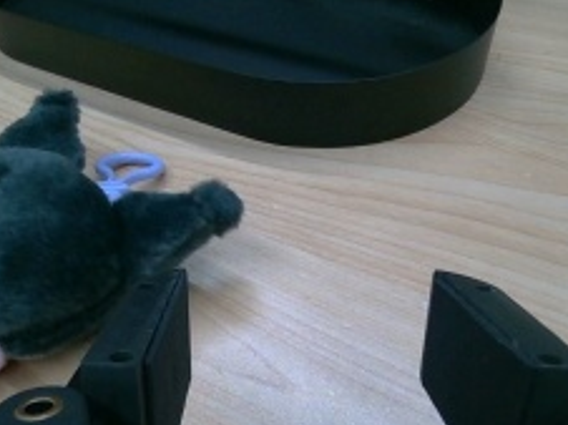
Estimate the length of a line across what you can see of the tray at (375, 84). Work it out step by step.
Physical size: about 21.3 cm
Opposite edges: (43, 69), (483, 69)
Apparent size = 483 - 43 = 440 px
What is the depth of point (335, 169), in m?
0.22
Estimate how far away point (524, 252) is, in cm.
18.5
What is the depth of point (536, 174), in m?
0.21
